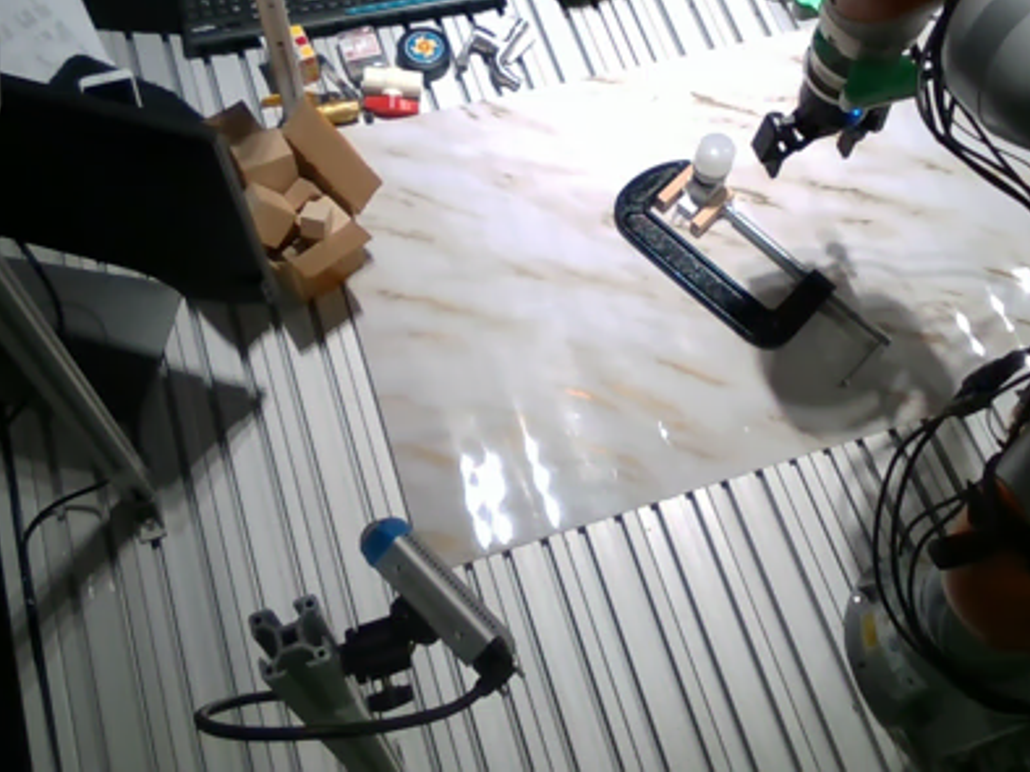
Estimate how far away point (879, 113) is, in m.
1.273
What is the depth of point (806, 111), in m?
1.224
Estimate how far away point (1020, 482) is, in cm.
92.4
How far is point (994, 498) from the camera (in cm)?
94.6
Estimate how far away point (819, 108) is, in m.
1.203
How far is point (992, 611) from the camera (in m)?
0.951
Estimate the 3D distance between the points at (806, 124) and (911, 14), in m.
0.226
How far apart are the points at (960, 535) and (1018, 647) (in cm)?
10.0
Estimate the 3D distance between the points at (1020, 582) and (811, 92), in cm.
52.3
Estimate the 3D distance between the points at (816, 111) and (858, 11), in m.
0.174
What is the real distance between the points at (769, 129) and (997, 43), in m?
0.407
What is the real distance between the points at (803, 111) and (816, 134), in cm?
3.6
